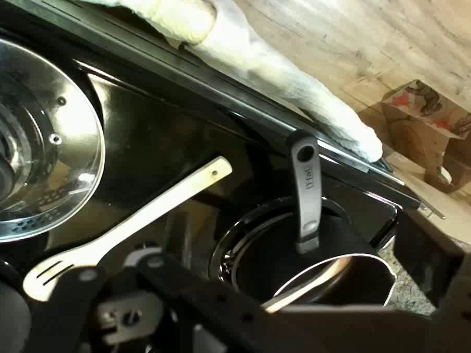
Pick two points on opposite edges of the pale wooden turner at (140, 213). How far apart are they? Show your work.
Real size ≈ 29.6 cm
Edges: (26, 293), (222, 157)
Size in the image = √((222 − 26)² + (293 − 157)²) = 239 px
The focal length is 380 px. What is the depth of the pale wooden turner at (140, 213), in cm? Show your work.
Depth = focal length × real size / size in the image = 380 × 29.6 / 239 = 47.1 cm
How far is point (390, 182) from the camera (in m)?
0.58
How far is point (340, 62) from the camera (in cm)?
153.7
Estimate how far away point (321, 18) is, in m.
1.41
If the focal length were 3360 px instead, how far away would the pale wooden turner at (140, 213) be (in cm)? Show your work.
Depth = focal length × real size / size in the image = 3360 × 29.6 / 239 = 416.1 cm
